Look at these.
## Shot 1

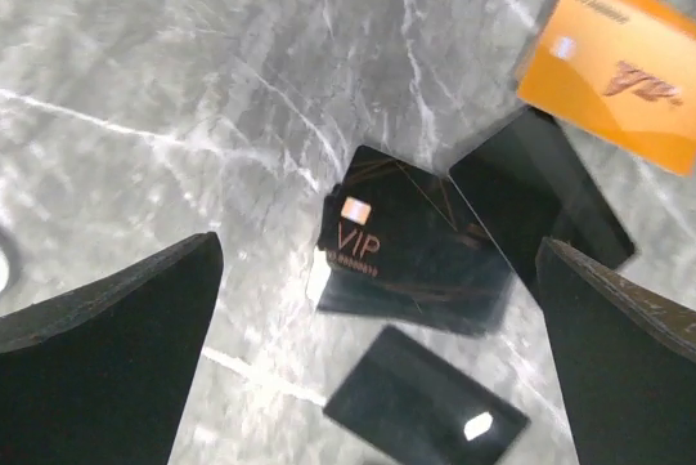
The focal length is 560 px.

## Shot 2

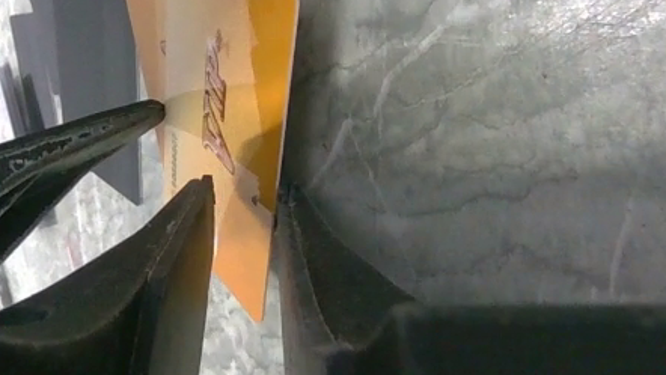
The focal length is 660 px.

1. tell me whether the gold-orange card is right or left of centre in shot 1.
Right
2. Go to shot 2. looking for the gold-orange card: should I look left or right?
Left
